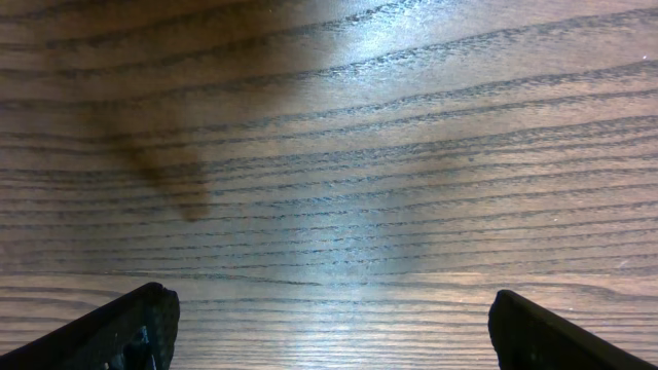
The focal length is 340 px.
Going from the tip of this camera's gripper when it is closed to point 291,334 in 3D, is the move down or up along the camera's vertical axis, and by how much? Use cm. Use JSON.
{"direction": "down", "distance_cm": 3.0}

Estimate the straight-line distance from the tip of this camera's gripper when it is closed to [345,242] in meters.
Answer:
0.031

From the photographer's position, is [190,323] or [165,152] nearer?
[165,152]

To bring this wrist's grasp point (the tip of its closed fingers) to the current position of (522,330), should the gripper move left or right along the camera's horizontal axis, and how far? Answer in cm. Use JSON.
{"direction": "right", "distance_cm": 4.7}

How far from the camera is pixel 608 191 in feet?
0.408

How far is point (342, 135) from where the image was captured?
0.104 meters

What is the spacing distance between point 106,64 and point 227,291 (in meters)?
0.086

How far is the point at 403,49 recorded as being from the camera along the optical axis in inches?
3.73

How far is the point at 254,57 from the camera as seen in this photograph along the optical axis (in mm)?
92

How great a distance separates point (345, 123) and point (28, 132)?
9.2 cm

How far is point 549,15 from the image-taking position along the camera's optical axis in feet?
0.310

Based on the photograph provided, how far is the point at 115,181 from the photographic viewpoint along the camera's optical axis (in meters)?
0.104

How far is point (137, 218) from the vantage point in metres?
0.110

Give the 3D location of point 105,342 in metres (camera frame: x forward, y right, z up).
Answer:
(0.070, -0.047, -0.033)

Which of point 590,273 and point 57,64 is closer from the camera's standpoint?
point 57,64

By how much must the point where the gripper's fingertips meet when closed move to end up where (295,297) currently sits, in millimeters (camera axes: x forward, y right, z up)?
(37, -13, -11)

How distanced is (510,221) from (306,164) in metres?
0.081

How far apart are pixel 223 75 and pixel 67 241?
79 millimetres

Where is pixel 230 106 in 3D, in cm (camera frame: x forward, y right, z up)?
(9.7, -2.9, 2.3)

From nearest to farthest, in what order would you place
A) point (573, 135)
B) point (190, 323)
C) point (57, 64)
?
point (57, 64) → point (573, 135) → point (190, 323)

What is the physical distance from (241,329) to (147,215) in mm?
62

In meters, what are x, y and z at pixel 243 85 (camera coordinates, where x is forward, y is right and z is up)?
(0.095, -0.025, 0.029)

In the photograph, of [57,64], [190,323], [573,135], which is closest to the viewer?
[57,64]

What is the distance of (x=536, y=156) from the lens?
0.115m

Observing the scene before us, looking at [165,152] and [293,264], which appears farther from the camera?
[293,264]

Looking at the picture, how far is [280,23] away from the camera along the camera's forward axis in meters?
0.089

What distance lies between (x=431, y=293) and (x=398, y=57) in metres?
0.096
